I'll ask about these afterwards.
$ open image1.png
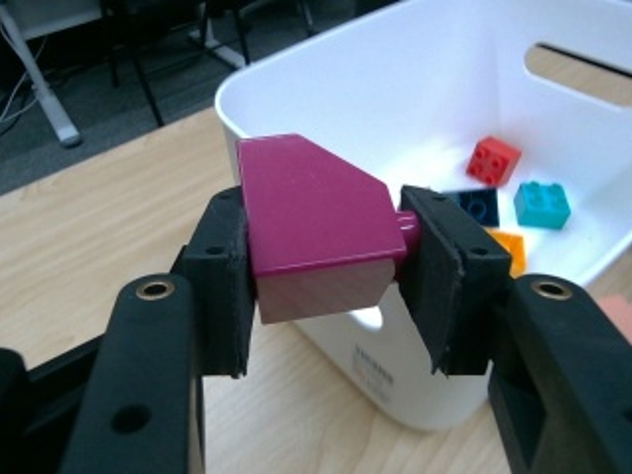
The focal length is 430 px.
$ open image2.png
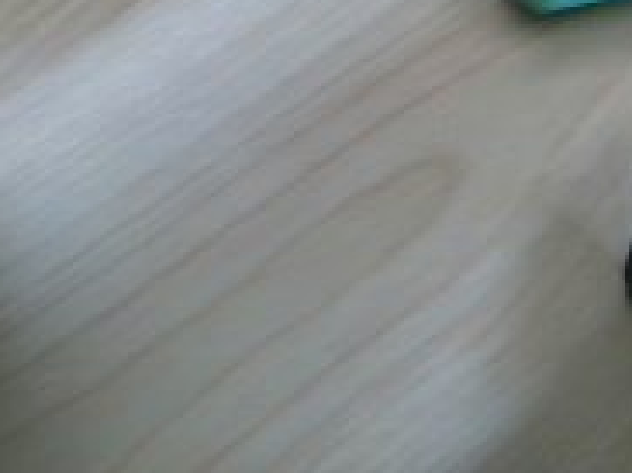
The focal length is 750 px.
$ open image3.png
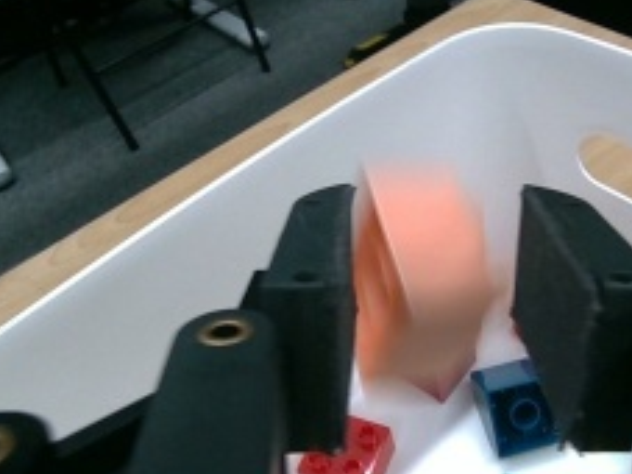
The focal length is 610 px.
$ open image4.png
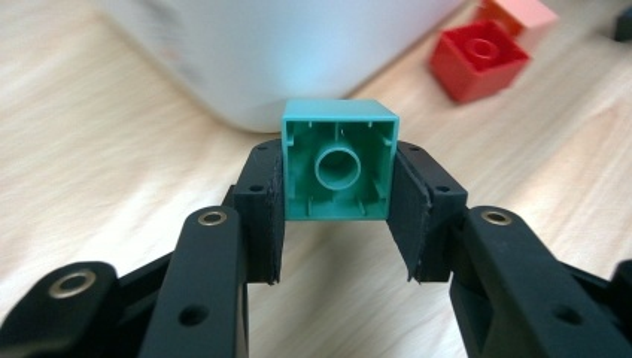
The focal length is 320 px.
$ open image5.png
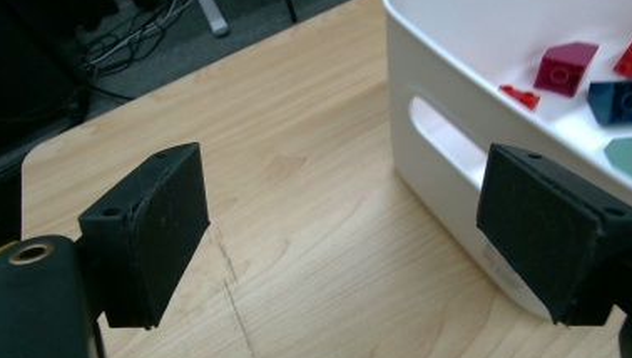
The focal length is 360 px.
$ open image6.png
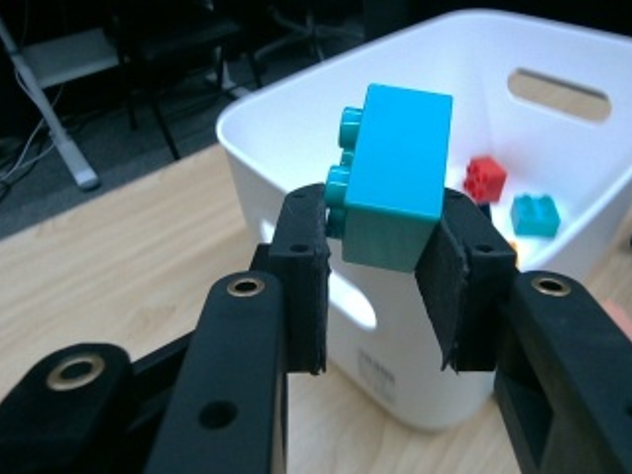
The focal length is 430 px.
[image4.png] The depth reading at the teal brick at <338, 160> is 4 in.
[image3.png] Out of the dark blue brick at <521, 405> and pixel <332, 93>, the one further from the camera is pixel <332, 93>.
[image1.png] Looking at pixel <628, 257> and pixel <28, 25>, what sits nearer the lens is pixel <628, 257>.
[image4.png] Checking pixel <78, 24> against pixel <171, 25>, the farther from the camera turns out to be pixel <78, 24>.
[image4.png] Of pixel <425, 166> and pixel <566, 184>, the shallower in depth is pixel <425, 166>.
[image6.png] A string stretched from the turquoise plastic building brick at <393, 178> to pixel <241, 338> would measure 2 in.
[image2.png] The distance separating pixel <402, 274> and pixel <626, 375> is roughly 1 in.
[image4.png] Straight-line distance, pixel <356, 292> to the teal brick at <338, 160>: 2 in.
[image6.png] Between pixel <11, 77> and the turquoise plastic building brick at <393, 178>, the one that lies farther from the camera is pixel <11, 77>.
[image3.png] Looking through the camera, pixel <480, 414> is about 11 in away.
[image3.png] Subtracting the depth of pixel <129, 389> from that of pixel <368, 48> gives 58 in.
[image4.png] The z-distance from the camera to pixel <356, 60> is 5 in.
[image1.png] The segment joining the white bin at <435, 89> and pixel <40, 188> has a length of 14 in.
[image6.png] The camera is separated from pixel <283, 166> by 11 in.
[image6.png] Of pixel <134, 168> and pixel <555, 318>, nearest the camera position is pixel <555, 318>.
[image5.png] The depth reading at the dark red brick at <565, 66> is 11 in.
